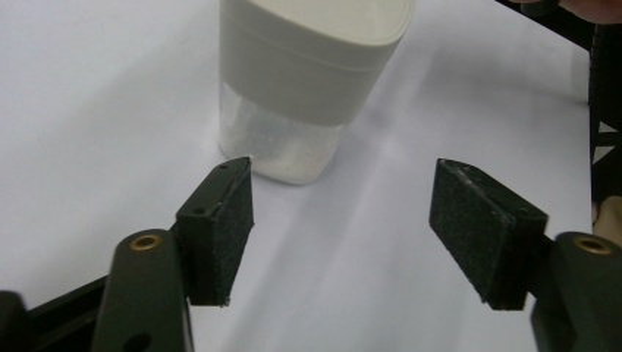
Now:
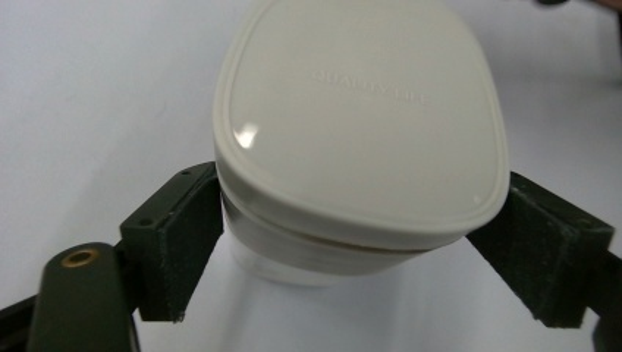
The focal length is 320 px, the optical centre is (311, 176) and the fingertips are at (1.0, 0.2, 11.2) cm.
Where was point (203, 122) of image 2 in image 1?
[215, 53]
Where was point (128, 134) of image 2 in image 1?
[154, 48]
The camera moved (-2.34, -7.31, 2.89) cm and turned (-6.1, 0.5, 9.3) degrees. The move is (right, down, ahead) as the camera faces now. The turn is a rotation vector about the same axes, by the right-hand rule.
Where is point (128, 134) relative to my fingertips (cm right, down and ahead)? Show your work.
In image 1: (154, 48)
Lens distortion: small
Without the rotation = (154, 48) rotated by (6.1, -0.5, -9.3) degrees = (121, 35)
Shift in y = 35 − 134 = -99 px
Pixels from centre = 35 − 176 = -141 px
Depth = (focal length × move down − pixels from centre × move ahead) / shift = (320 × (-7.31) − (-141) × 2.89) / (-99) = (-2339.2 − (-407.49)) / (-99) = -1931.71 / (-99) = 19.5 cm
Right of the camera = (x − centre x) × depth / focal length = (128 − 311) × 19.5 / 320 = -11.2 cm
Down from the camera = (y − centre y) × depth / focal length = (134 − 176) × 19.5 / 320 = -2.6 cm
From the fingertips = (right, down, depth) − fingertips = (-11.2, -2.6, 19.5) − (1.0, 0.2, 11.2) = (-12.2, -2.8, 8.3) cm
If I closed now, would that point be between the fingertips? no
